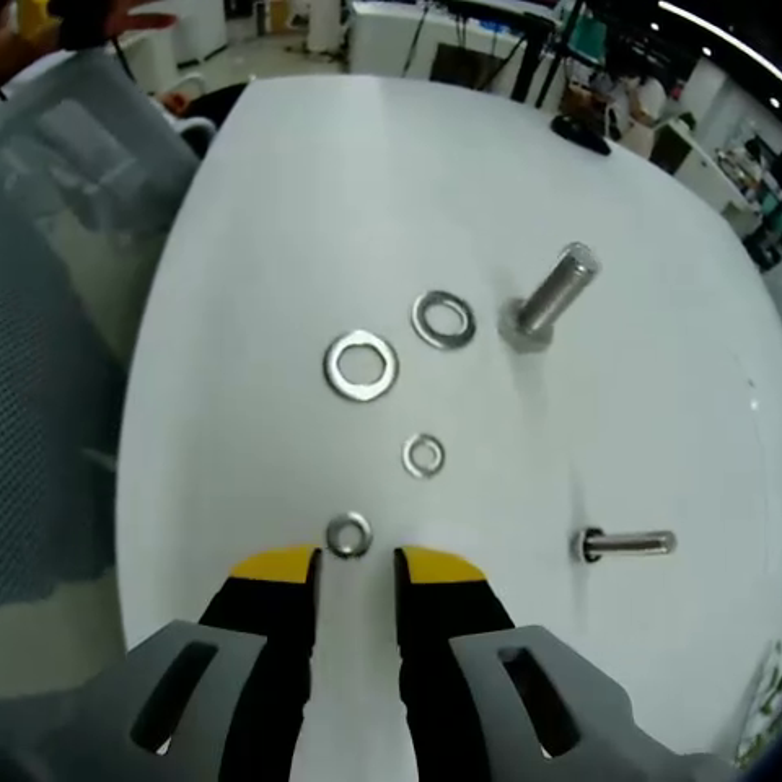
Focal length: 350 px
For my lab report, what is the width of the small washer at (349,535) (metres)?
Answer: 0.019 m.
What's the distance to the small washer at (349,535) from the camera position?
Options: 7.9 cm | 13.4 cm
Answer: 13.4 cm
